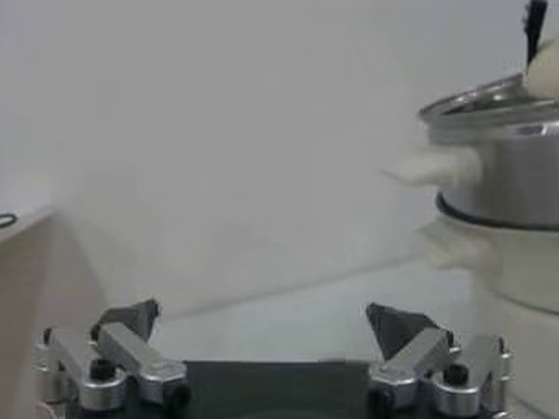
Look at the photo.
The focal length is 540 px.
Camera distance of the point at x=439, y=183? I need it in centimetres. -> Approx. 36.0 centimetres.
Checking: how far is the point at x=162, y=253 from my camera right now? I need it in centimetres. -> Approx. 76.1 centimetres.
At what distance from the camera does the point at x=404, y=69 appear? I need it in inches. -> Approx. 27.4 inches.
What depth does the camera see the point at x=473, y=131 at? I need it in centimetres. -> Approx. 35.0 centimetres.
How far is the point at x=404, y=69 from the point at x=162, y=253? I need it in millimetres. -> Approx. 415 millimetres.
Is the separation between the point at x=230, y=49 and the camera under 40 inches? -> Yes.
